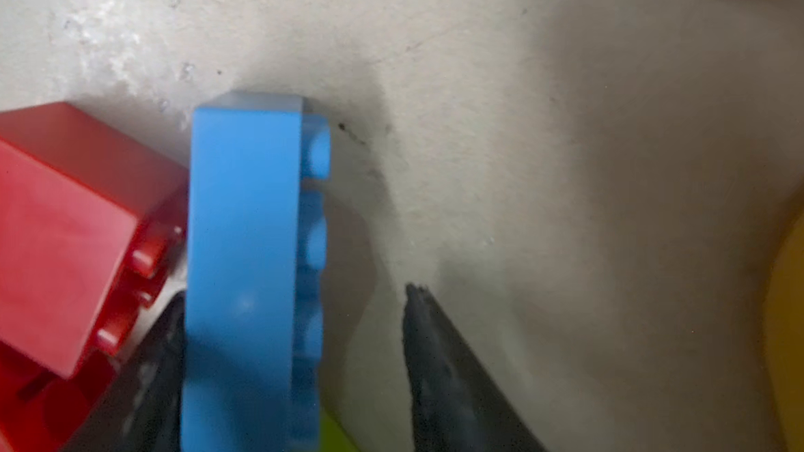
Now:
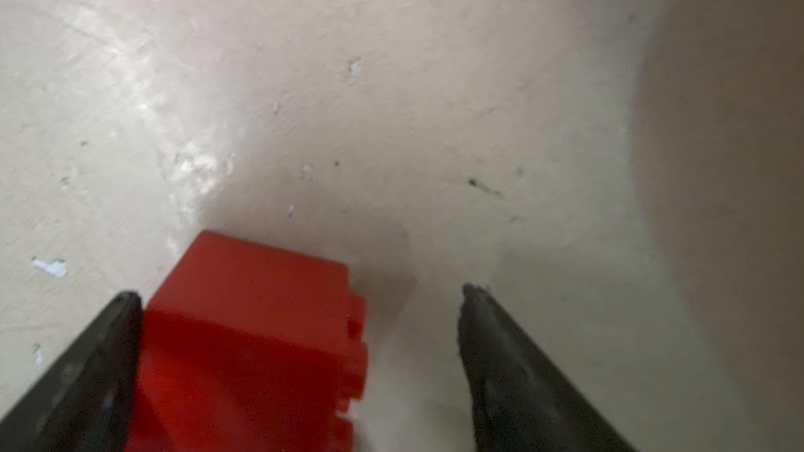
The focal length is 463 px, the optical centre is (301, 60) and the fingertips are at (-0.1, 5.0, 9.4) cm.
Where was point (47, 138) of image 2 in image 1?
out of view
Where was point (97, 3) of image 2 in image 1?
out of view
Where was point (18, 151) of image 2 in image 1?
out of view
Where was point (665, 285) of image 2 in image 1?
[496, 275]
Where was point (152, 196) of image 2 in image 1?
[32, 55]
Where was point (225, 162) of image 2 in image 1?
[111, 41]
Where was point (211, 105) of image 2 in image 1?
out of view
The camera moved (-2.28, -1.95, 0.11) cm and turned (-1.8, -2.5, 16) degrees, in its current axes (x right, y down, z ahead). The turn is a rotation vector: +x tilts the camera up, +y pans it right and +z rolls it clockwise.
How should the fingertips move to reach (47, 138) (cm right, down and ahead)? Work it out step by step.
In image 1: out of view, so can't triangulate
Depth by eye ≈ 12.0 cm
Right of the camera = (x - centre x) · depth / focal length = (47 - 301) · 12.0 / 463 = -6.6 cm
Down from the camera = (y - centre y) · depth / focal length = (138 - 60) · 12.0 / 463 = 2.0 cm
From the fingertips = (right, down, depth) - fingertips = (-6.6, 2.0, 12.0) - (-0.1, 5.0, 9.4) = (-6.5, -3.0, 2.6) cm
Between the fingers? no
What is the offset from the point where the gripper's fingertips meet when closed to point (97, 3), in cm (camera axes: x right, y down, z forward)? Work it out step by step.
In image 1: out of view, so can't triangulate
Depth by eye ≈ 11.6 cm
Right of the camera = (x - centre x) · depth / focal length = (97 - 301) · 11.6 / 463 = -5.1 cm
Down from the camera = (y - centre y) · depth / focal length = (3 - 60) · 11.6 / 463 = -1.4 cm
From the fingertips = (right, down, depth) - fingertips = (-5.1, -1.4, 11.6) - (-0.1, 5.0, 9.4) = (-5.0, -6.4, 2.2) cm
Between the fingers? no
